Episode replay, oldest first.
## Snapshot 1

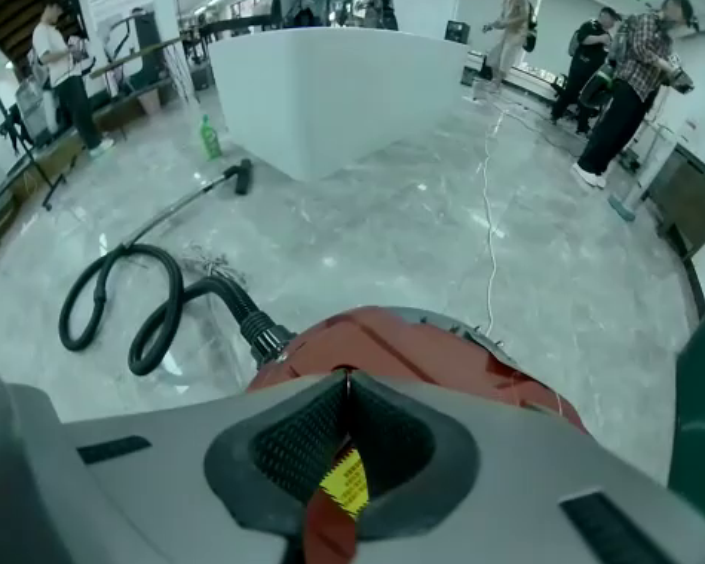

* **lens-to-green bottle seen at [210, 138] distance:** 92.3 cm.
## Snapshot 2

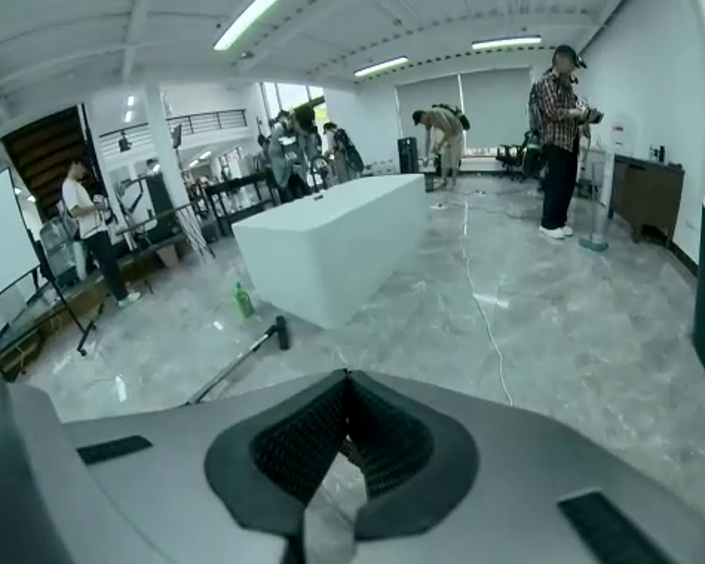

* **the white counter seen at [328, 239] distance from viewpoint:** 96.4 cm.
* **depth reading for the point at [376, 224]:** 124.7 cm.
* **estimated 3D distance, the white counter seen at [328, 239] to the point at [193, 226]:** 304.7 cm.
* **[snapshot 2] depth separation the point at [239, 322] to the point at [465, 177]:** 306.4 cm.
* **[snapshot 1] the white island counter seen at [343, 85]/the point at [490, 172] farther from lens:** The point at [490, 172].
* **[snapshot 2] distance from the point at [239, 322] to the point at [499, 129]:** 572.2 cm.
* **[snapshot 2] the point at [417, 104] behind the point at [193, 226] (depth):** 139.5 cm.
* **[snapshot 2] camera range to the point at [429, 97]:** 404.3 cm.
